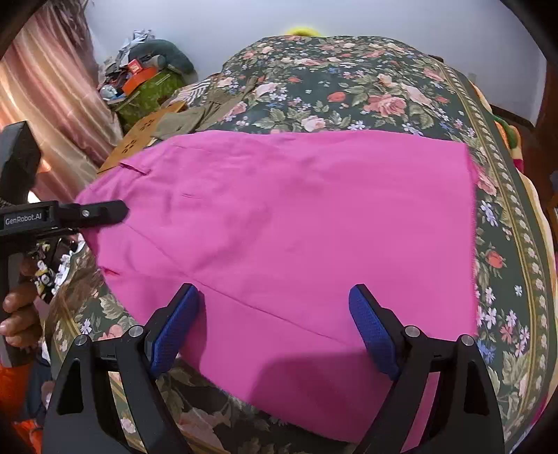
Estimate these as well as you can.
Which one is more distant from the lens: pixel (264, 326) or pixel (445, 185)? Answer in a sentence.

Pixel (445, 185) is further away.

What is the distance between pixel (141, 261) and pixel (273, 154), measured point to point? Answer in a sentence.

It's about 14.8 cm.

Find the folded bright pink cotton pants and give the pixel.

(286, 224)

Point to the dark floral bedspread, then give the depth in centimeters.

(366, 87), 25.1 cm

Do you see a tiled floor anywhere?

no

